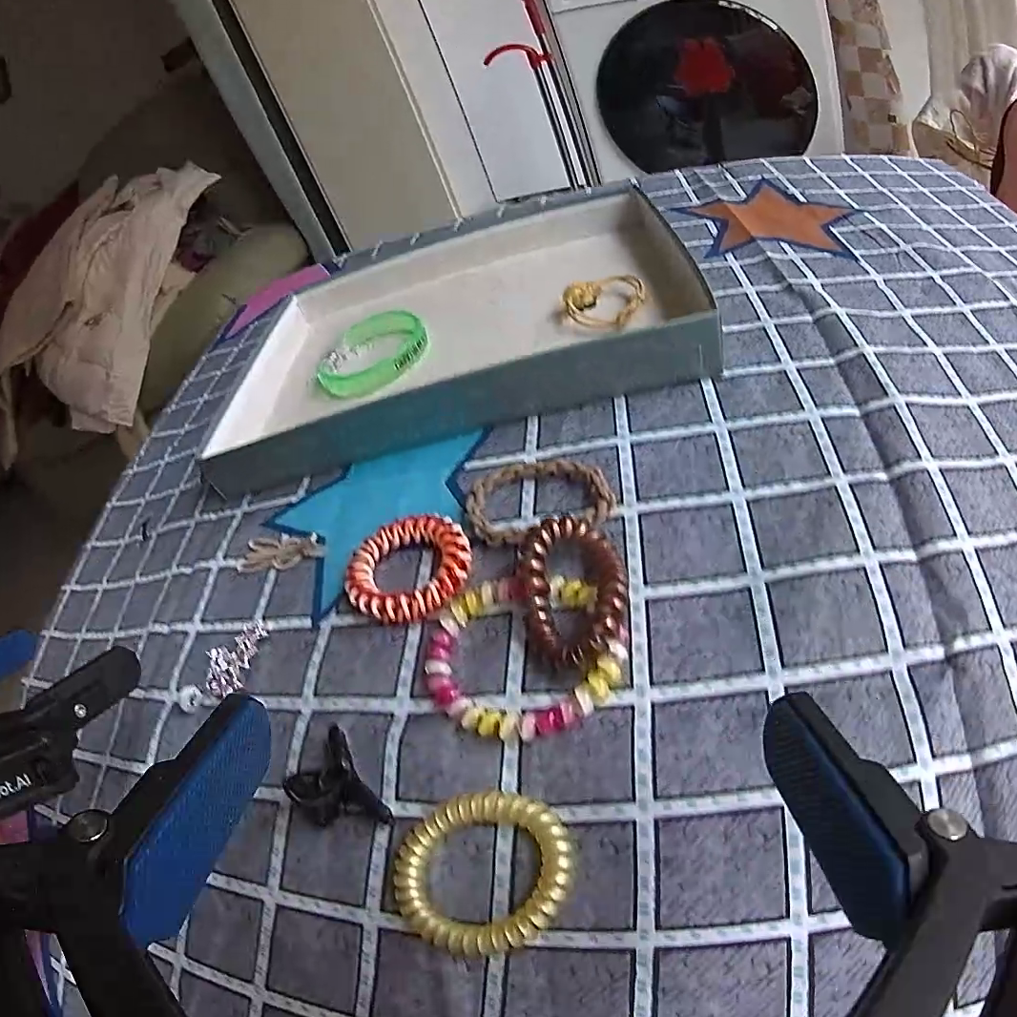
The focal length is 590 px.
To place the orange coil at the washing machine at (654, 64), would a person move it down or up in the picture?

up

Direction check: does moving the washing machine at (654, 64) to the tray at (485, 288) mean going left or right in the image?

left

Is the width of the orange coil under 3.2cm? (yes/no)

no

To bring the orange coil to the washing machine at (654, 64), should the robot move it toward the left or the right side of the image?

right

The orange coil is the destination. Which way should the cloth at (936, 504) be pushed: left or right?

left

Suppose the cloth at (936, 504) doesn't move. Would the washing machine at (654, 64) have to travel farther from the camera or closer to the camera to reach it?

closer

